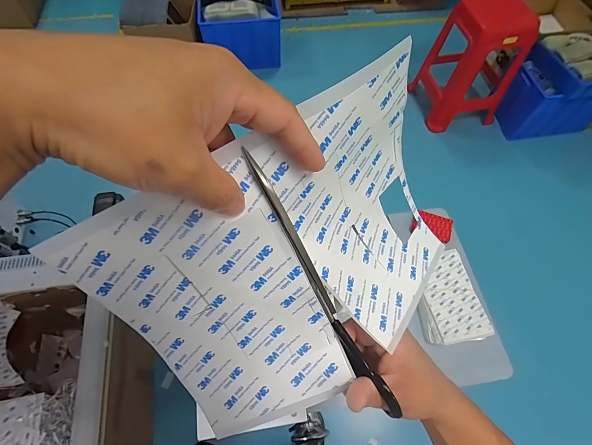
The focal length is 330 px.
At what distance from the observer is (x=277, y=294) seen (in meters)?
0.24

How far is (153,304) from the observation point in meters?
0.23

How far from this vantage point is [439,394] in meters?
0.28

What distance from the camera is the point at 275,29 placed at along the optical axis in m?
1.92

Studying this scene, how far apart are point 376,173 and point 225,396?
0.23m

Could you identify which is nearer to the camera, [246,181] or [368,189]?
[246,181]

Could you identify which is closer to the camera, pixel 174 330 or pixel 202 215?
pixel 202 215

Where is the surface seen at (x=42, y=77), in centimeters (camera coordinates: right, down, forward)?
(-8.5, -4.9, 11.0)

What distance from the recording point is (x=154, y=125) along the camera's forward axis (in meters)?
0.13

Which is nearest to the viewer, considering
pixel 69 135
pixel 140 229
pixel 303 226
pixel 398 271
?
pixel 69 135

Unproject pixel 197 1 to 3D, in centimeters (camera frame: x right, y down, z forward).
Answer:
(-58.4, -129.5, 197.2)

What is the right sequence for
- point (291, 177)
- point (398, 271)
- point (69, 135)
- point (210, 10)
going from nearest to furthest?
point (69, 135) < point (291, 177) < point (398, 271) < point (210, 10)

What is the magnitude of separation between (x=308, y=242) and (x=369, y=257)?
0.07 metres

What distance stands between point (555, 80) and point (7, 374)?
2336 mm

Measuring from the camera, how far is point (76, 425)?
2.508 feet

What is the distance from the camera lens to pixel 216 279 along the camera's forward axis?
227mm

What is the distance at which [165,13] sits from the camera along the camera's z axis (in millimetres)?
1935

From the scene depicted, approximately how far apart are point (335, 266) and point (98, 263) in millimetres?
166

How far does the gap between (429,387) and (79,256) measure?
0.28m

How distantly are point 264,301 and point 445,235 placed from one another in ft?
2.88

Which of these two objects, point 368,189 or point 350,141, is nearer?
point 350,141

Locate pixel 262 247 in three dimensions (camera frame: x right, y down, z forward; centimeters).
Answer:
(-2.3, 1.7, 22.2)

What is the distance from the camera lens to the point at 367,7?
2405 millimetres
